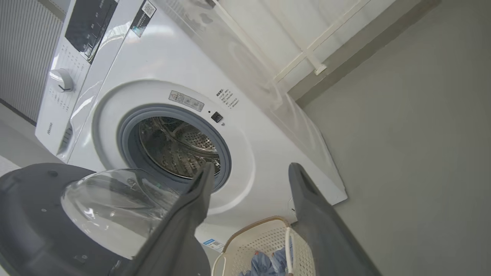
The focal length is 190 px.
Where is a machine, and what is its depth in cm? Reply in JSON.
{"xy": [164, 101], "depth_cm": 44.6}
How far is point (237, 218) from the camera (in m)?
0.642
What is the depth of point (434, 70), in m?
0.629
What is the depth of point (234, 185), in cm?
58.2
